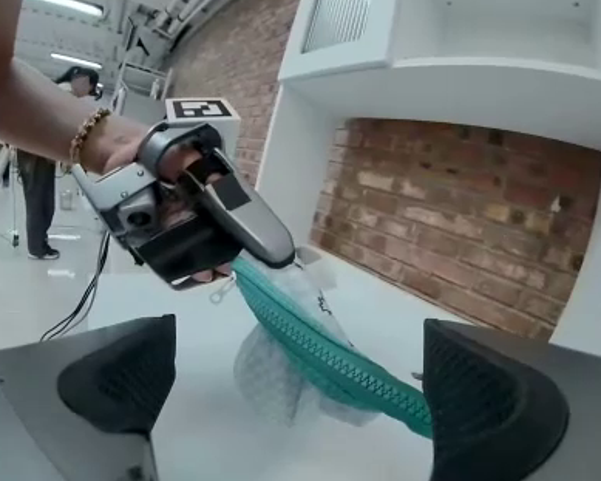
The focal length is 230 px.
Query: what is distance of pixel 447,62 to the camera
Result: 25.2 cm.
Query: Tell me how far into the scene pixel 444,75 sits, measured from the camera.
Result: 28.2 cm.
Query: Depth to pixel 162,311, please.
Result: 38.8 cm.
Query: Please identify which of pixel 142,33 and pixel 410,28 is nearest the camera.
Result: Pixel 410,28.
